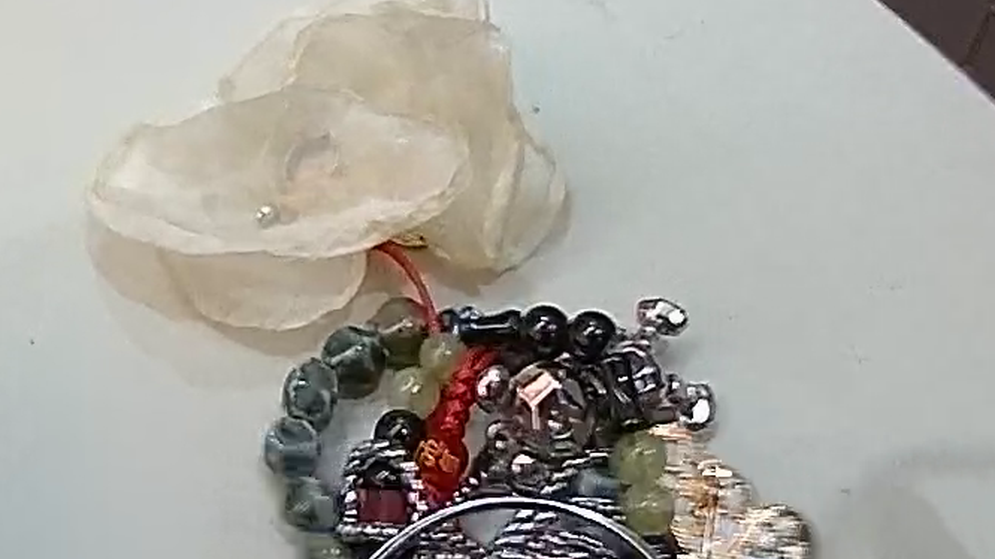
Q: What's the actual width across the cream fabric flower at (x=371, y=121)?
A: Approximately 65 millimeters.
